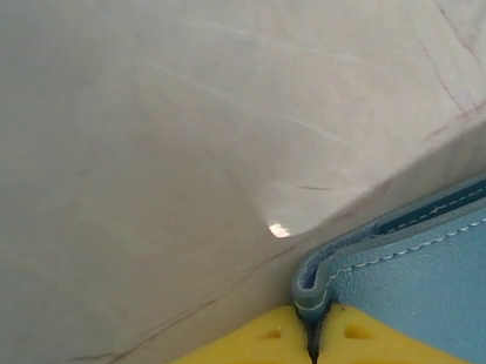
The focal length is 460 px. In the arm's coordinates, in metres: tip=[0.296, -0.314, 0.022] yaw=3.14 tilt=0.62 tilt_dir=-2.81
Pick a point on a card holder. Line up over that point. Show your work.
Card holder: at (459, 289)
Spot straight below the gripper: (300, 322)
Offset right in the picture ≈ 0.039 m
Offset up in the picture ≈ -0.001 m
Picture right, in the arm's axes = (cos(yaw), sin(yaw)) = (cos(3.14), sin(3.14)) = (-1.000, 0.002)
Picture up, in the arm's axes = (-sin(yaw), cos(yaw)) = (-0.002, -1.000)
Move = offset right × picture right + offset up × picture up = 0.039 × (-1.000, 0.002) + (-0.001) × (-0.002, -1.000) = (-0.039, 0.001) m
Goal = tip + move = (0.296, -0.314) + (-0.039, 0.001) = (0.257, -0.313) m
Distance to move = √((-0.039)² + 0.001²) = 0.039 m
Lined up before the move (within 0.02 m)? 0.039 ≥ 0.02, so no
